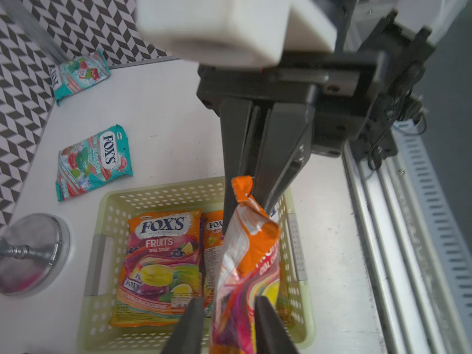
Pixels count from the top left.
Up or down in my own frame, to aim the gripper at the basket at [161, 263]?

down

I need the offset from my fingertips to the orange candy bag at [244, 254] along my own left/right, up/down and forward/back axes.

0.013 m right; 0.017 m up; 0.011 m forward

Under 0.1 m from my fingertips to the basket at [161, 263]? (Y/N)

N

